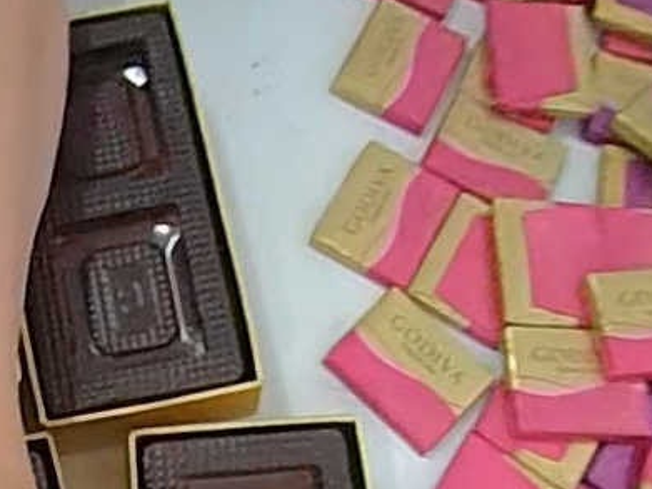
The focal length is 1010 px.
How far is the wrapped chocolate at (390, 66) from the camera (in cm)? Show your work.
Edge pixels: (425, 15), (374, 116)
Physical size ≈ 3.6 cm
Size in the image = √((425 − 374)² + (116 − 15)²) = 113 px
Depth = focal length × physical size ÷ size in the image = 1010 × 3.6 ÷ 113 = 32.2 cm
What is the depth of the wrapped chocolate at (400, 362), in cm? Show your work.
Edge pixels: (361, 316), (466, 413)
Physical size ≈ 4.0 cm
Size in the image = √((466 − 361)² + (413 − 316)²) = 143 px
Depth = focal length × physical size ÷ size in the image = 1010 × 4.0 ÷ 143 = 28.3 cm
